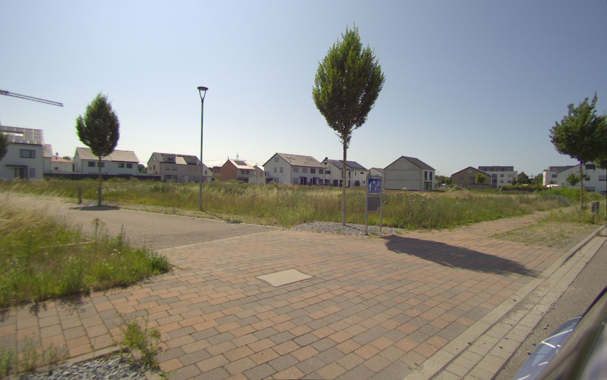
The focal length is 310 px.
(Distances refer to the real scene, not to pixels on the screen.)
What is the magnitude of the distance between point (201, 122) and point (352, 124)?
26.0ft

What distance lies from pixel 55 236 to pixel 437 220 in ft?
33.7

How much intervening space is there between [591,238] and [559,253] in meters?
3.65

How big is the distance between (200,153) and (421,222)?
10.0 meters

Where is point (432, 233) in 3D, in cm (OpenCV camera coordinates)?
(377, 128, 892)

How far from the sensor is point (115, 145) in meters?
18.4

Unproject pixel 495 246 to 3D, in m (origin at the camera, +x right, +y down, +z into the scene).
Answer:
(4.71, 1.39, 7.54)

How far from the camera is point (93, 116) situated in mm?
17159

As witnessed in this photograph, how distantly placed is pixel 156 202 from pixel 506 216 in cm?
1736

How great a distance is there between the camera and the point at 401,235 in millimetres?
8495

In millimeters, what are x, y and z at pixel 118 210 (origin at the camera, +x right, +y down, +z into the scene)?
(-8154, 1025, 14170)

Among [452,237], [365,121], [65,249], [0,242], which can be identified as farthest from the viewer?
[365,121]

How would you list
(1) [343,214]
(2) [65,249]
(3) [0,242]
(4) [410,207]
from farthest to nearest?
(1) [343,214] > (4) [410,207] > (2) [65,249] > (3) [0,242]

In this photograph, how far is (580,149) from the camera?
50.1ft

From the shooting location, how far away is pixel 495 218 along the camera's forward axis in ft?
43.8

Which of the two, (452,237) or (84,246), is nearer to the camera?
(84,246)

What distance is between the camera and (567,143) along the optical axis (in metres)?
15.5

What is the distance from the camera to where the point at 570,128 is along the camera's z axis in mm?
15219

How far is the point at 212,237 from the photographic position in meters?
7.44

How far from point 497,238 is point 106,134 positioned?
18645 mm

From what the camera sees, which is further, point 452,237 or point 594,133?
point 594,133

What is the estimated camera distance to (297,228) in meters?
9.43

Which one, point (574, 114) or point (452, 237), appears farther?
point (574, 114)
